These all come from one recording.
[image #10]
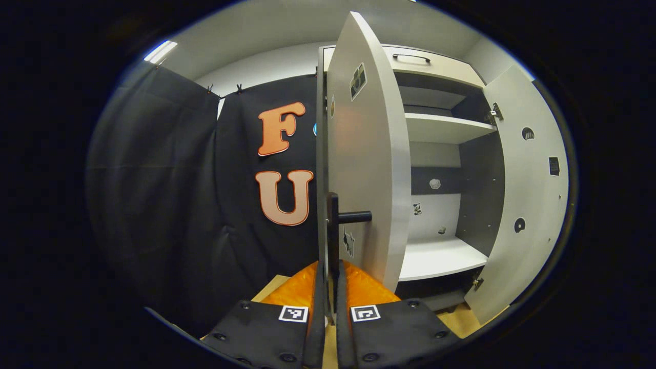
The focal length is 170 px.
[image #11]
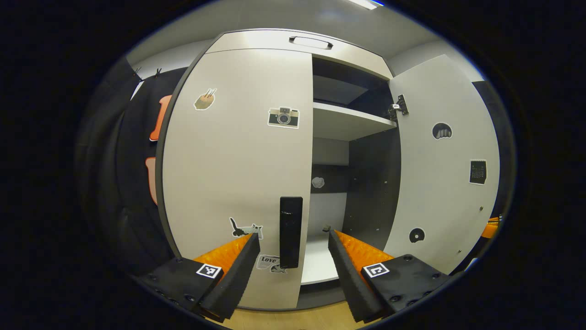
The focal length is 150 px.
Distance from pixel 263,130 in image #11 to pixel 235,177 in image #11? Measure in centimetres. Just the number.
8.8
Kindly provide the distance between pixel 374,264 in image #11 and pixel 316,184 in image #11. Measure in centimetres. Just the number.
50.6
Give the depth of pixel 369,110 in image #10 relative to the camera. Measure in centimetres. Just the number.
11.5
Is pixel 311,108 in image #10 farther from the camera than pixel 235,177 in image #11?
Yes.
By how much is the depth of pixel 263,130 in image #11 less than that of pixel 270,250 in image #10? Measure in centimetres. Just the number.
57.3
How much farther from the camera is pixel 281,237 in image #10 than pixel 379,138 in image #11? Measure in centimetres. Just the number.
36.7
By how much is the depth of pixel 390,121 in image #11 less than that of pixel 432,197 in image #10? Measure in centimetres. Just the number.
23.2
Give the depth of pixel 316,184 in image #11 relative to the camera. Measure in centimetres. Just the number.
57.0
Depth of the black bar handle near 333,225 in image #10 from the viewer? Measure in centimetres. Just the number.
10.8
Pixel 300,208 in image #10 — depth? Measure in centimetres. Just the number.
71.7
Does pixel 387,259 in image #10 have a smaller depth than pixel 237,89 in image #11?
Yes.
